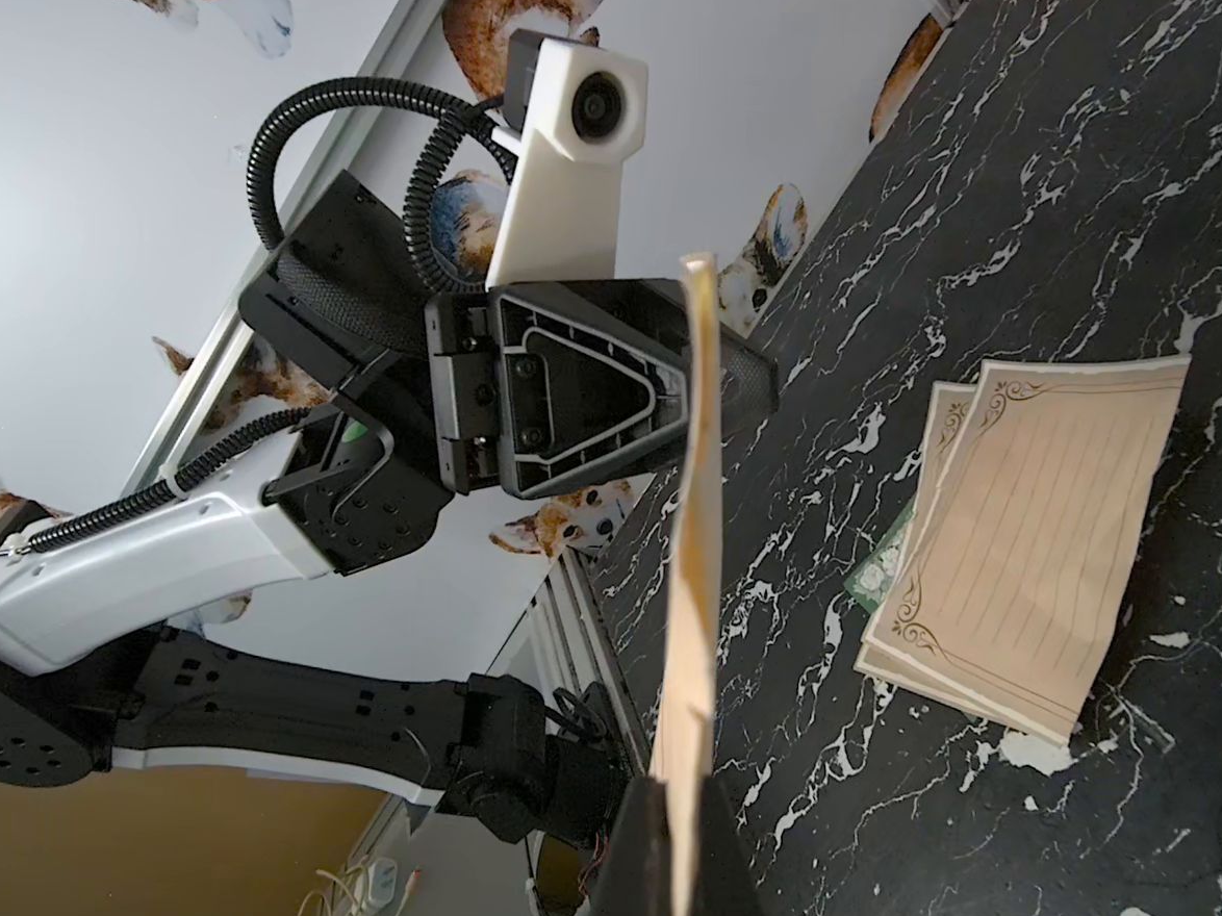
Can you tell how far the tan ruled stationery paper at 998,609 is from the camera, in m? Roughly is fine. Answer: 0.38 meters, roughly.
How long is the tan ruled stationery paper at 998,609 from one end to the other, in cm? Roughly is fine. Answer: 18 centimeters end to end.
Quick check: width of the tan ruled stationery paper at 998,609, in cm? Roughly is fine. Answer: I'd say 12 centimeters.
